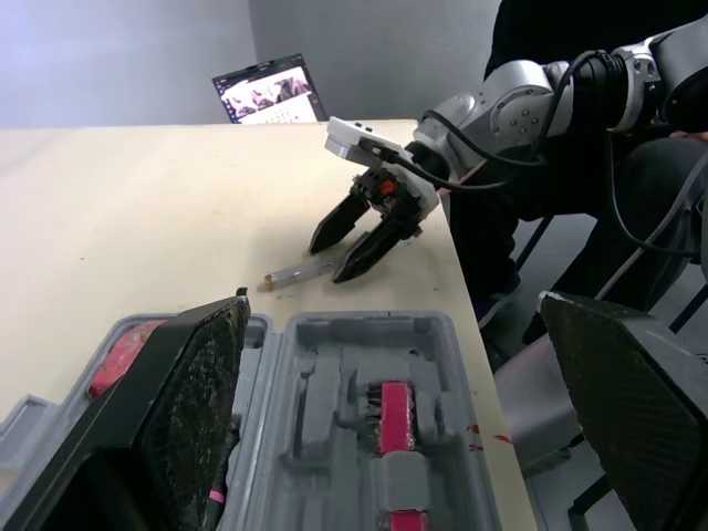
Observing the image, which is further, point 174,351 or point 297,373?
point 297,373

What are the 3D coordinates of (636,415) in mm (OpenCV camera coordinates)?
(45, 23, 70)

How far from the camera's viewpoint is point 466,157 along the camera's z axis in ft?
1.183

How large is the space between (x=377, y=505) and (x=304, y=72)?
3.186 ft

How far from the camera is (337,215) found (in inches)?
15.63

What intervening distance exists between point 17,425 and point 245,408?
134 mm

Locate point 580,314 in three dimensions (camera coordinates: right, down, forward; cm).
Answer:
(4.5, 0.9, 8.8)

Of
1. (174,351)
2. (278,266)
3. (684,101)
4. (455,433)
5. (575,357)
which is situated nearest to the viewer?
(174,351)

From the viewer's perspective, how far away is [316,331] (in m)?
0.302

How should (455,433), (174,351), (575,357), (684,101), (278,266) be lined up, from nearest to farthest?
(174,351), (575,357), (455,433), (684,101), (278,266)

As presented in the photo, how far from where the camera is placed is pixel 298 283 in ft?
1.215

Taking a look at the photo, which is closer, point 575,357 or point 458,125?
point 575,357

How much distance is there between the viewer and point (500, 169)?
0.368m

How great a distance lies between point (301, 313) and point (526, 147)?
236 millimetres

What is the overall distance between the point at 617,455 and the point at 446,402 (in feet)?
0.600

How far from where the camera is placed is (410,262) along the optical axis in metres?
0.392

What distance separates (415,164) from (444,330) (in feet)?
0.452

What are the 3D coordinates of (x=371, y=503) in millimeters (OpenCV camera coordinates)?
(6, 115, 213)

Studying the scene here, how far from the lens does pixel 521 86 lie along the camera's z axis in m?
0.318

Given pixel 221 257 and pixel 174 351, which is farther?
pixel 221 257

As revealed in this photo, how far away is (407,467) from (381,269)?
19.4 cm

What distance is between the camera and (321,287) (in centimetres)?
36.8

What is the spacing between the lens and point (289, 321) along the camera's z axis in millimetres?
306
